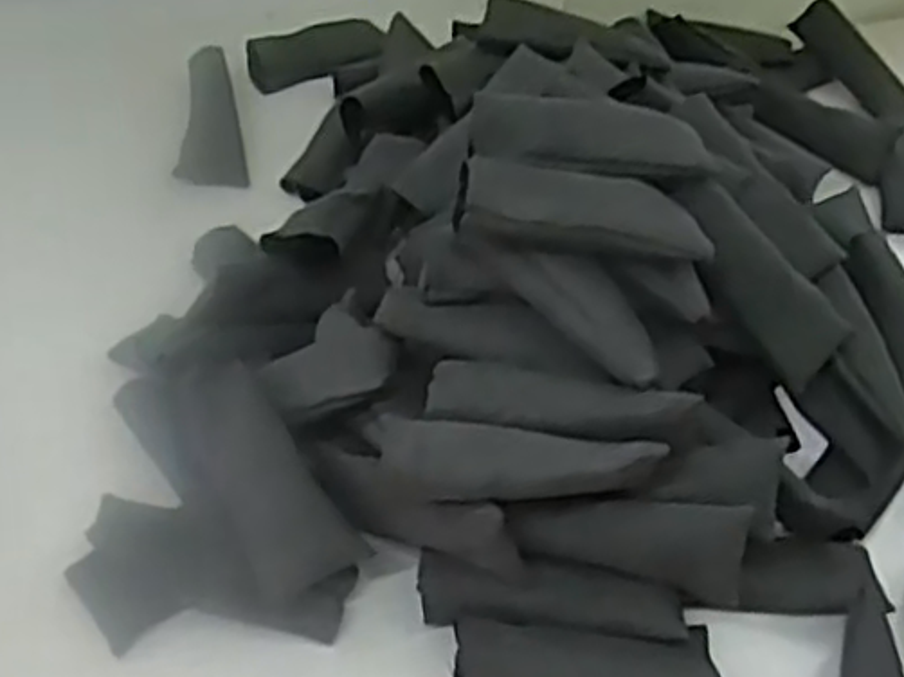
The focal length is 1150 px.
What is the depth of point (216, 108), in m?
0.679
